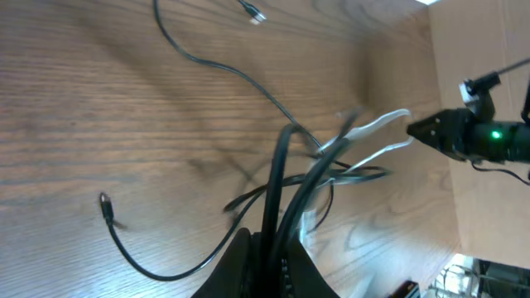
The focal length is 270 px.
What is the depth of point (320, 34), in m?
0.518
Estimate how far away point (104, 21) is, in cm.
29.5
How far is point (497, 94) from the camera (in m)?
0.740
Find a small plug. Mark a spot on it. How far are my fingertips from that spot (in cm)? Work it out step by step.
Where the fingertips would meet: pixel (264, 244), depth ≈ 9.5 cm
Small plug: pixel (105, 204), depth ≈ 28.4 cm
Forward = object depth − fingertip depth = 28.4 − 9.5 = 18.9 cm
Right of the fingertips ≈ -17.1 cm
Down from the fingertips ≈ 2.4 cm
Straight-line distance = √(forward² + right² + down²) = √(18.9² + (-17.1)² + 2.4²) = 25.6 cm
